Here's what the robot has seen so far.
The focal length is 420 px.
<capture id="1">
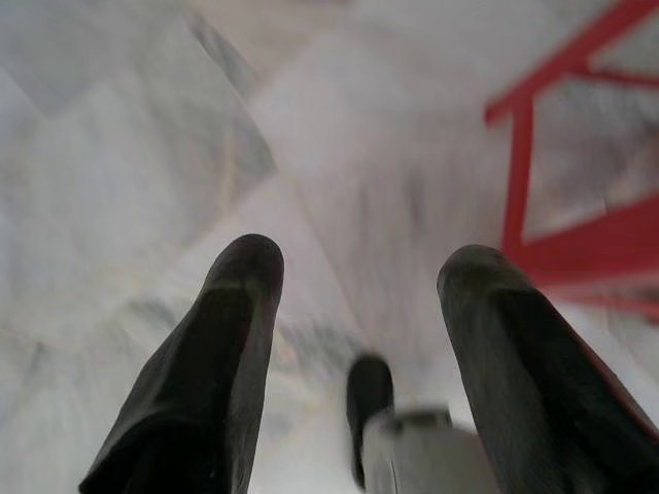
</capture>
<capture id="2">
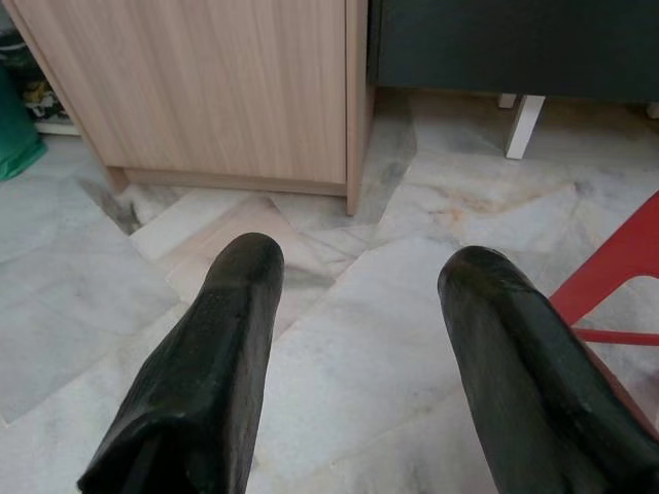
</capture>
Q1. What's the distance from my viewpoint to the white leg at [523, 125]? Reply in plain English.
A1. I'd estimate 94.7 centimetres.

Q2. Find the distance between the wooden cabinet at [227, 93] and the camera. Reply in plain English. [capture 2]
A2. 71.7 centimetres.

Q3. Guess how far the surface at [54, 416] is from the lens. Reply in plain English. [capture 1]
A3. I'd say 64.3 centimetres.

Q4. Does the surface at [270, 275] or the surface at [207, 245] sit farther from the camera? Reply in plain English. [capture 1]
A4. The surface at [207, 245] is the more distant one.

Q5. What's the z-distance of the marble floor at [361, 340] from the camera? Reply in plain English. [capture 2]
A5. Looks like 71.3 centimetres.

